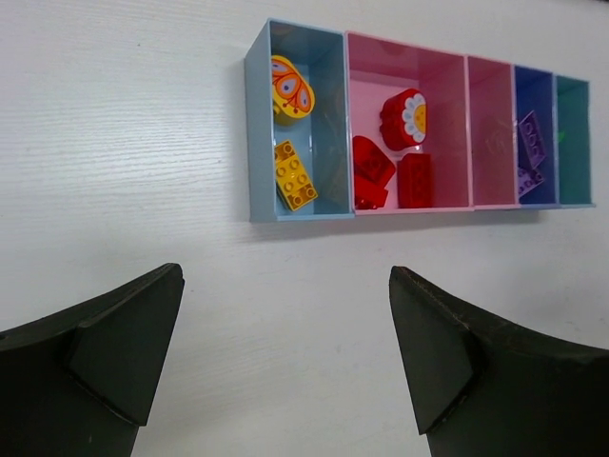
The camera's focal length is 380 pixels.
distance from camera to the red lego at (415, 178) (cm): 42.7
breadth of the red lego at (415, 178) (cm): 4.1
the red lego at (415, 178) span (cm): 6.2
